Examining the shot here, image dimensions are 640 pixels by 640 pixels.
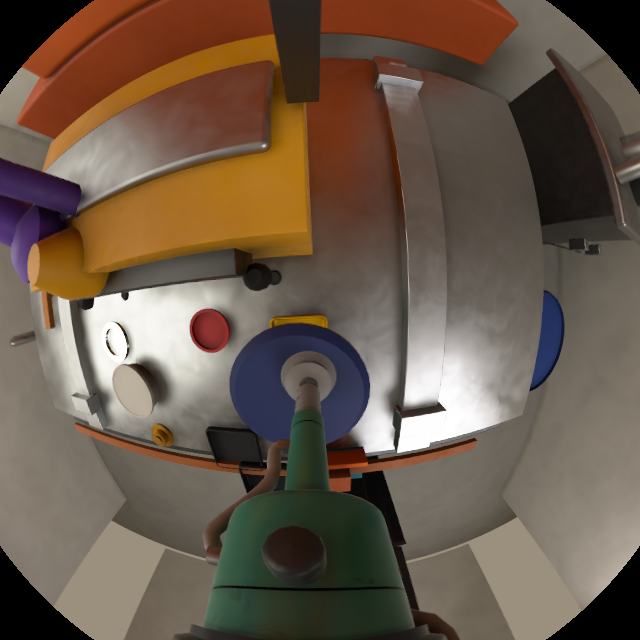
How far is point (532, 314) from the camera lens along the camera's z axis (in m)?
0.42

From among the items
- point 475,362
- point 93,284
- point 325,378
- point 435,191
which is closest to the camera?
point 325,378

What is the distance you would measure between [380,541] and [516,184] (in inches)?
27.22

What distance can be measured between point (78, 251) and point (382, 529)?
0.36 metres

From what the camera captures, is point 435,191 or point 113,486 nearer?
point 435,191

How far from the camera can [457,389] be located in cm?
45.0

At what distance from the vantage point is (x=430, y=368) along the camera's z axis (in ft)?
1.34

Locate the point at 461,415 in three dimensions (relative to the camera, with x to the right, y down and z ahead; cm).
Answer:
(33.8, 22.8, 46.3)

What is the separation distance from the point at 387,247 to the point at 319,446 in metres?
0.38

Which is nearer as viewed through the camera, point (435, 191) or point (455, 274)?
point (435, 191)

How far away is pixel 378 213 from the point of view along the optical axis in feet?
1.27

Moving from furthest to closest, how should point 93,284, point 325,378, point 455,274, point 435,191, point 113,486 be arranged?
point 113,486
point 455,274
point 435,191
point 93,284
point 325,378

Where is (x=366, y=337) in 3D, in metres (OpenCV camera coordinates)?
(0.085, 0.032, 0.426)

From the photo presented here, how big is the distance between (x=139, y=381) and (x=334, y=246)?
1.607 feet

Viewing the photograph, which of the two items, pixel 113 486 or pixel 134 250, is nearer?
pixel 134 250

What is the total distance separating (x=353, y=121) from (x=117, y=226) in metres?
0.45

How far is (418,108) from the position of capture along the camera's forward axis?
0.32m

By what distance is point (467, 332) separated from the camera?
428mm

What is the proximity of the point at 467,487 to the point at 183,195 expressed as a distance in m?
2.69

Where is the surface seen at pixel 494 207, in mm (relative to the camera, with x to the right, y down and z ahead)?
(387, -249, 381)

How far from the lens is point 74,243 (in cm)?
16.4

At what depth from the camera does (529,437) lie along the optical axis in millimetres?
1451

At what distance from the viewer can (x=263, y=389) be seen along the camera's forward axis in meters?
0.19
